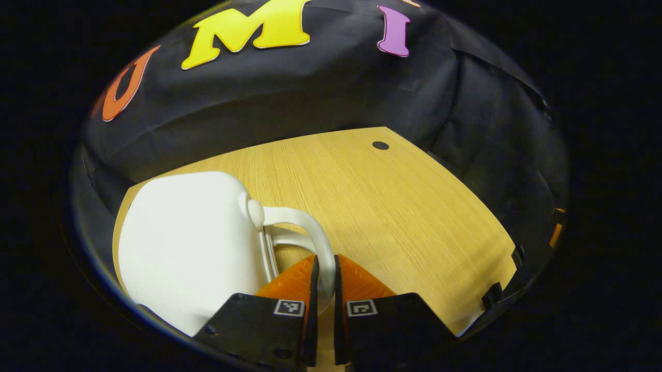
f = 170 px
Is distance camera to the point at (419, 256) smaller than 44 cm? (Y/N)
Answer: Y
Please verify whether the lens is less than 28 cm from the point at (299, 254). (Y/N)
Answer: Y
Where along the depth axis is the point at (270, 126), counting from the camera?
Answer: 37.9 cm
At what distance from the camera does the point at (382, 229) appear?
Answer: 23.2 cm
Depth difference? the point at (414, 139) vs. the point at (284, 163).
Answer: 23.6 cm
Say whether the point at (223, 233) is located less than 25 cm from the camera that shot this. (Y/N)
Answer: Y
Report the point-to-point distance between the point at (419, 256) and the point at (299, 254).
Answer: 17.2 cm
